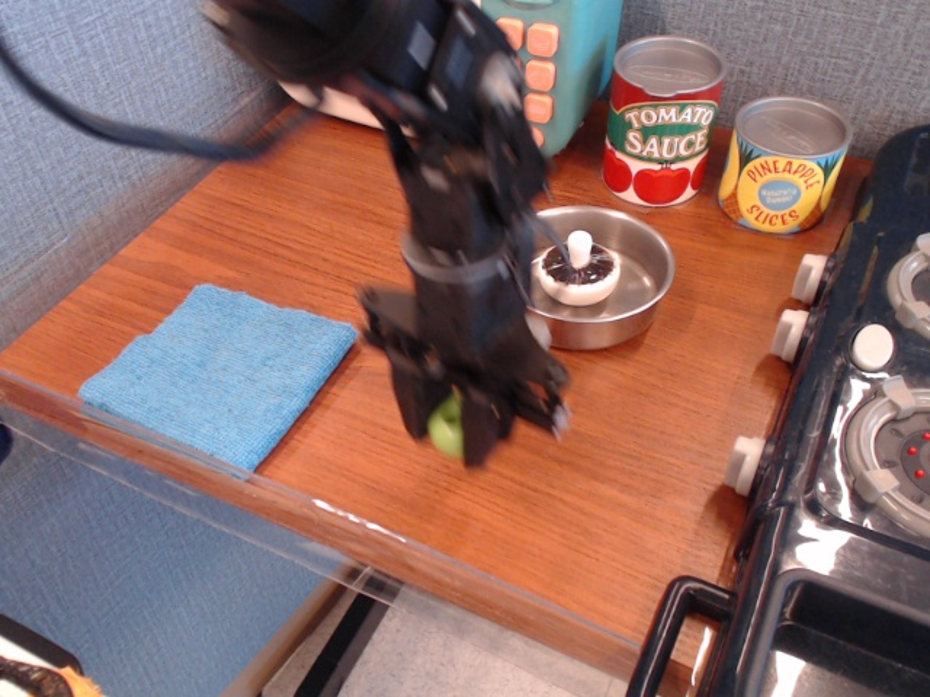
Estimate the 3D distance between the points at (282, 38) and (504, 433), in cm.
22.3
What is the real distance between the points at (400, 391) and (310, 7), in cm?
20.9
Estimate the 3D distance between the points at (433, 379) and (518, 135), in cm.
13.0
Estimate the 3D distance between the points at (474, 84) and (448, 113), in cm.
1.4
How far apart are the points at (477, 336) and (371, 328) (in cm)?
6.6
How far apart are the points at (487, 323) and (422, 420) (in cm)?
6.9
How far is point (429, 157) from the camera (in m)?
0.31
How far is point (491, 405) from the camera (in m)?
0.35
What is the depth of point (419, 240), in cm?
32.4
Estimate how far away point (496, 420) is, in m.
0.36
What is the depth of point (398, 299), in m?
0.38
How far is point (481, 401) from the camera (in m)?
0.35
